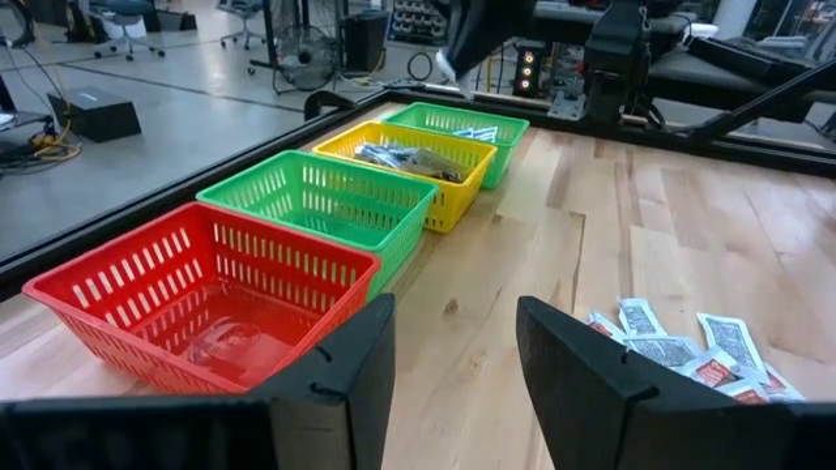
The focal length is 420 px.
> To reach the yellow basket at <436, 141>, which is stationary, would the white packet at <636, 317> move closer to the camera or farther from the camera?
farther
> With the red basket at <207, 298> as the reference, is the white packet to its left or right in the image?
right
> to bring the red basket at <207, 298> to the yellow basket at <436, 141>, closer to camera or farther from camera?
farther
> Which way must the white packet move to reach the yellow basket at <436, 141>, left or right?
left
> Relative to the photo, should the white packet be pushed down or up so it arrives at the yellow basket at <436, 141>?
up
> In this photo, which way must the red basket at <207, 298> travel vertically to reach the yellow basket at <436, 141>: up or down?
up
